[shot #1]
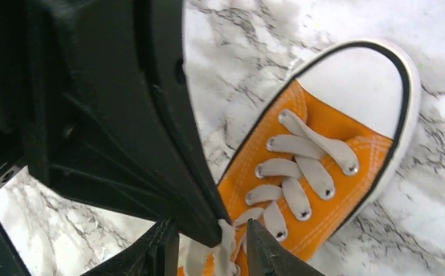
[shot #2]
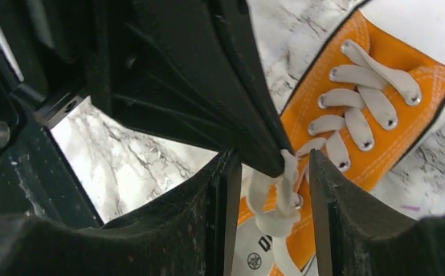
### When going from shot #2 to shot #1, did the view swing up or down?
up

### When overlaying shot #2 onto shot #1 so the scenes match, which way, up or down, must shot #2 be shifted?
down

